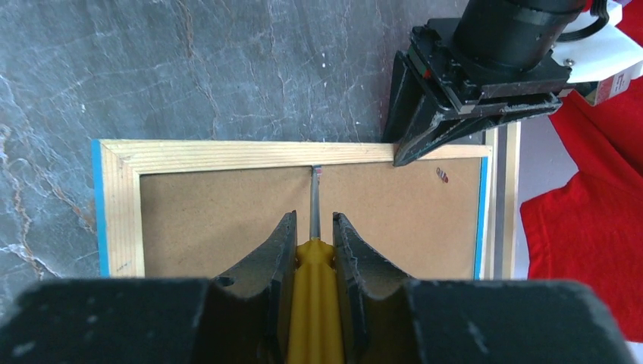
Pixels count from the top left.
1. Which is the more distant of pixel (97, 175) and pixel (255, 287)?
Pixel (97, 175).
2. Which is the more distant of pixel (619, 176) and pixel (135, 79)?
Pixel (619, 176).
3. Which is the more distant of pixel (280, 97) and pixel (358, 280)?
Pixel (280, 97).
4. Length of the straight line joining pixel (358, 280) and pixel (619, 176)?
16 inches.
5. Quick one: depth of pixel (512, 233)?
17 inches.
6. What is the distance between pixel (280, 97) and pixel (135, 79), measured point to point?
3 inches.
